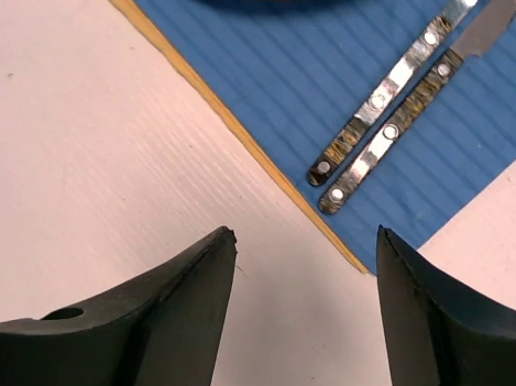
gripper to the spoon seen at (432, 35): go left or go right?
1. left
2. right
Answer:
2
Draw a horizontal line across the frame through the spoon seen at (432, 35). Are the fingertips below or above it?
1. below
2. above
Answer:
1
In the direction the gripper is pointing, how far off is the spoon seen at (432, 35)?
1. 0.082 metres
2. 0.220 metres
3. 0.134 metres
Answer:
3
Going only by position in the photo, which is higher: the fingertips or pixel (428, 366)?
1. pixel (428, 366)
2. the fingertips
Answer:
2
